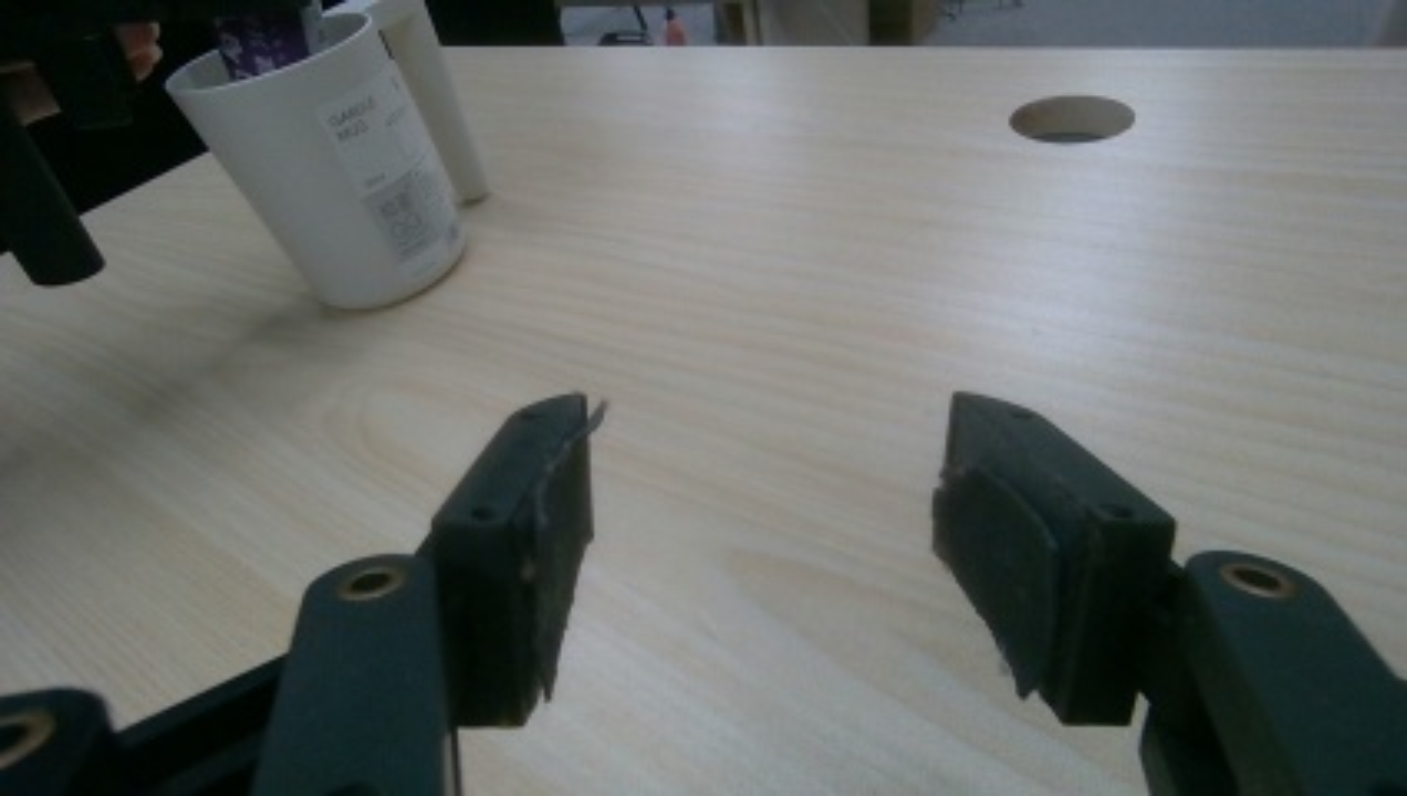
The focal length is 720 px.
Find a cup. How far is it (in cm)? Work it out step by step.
Position in the image: (313, 134)
Edge pixels: (279, 70), (393, 299)
Span in pixels = √((393 − 279)² + (299 − 70)²) = 256 px
True span ≈ 9.3 cm
Distance = focal length × true span ÷ span in pixels = 720 × 9.3 ÷ 256 = 26.2 cm
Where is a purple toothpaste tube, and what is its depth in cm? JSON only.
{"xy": [270, 41], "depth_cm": 25.4}
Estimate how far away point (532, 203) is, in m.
0.353
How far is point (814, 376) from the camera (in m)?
0.226
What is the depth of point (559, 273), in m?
0.301
